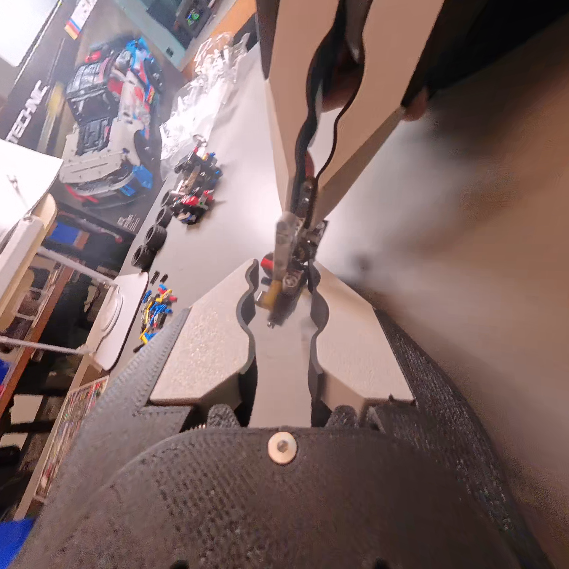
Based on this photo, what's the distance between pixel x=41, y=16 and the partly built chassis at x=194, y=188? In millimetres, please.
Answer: 456
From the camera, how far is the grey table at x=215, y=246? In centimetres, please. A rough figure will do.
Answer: 30
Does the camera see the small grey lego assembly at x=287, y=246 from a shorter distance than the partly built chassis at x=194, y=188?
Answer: Yes.
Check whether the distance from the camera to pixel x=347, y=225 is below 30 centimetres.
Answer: Yes.
